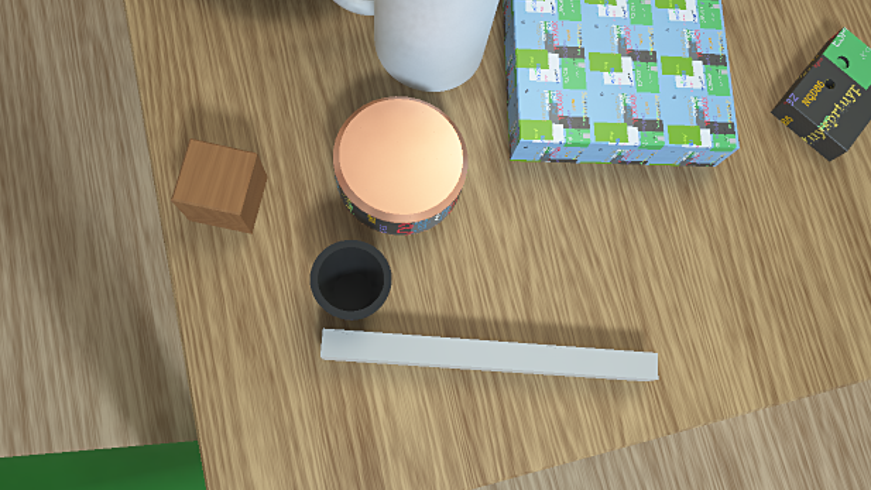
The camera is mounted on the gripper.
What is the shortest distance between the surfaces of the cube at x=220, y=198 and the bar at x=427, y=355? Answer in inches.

3.1 inches

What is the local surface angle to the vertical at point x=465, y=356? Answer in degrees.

90 degrees

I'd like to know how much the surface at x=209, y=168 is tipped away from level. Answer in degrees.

0 degrees

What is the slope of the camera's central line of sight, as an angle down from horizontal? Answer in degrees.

73 degrees

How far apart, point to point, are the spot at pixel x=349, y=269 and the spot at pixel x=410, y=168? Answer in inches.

2.9 inches

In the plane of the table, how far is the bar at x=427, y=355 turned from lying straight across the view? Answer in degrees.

4 degrees

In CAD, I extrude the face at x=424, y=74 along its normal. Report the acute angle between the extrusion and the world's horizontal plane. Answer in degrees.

0 degrees

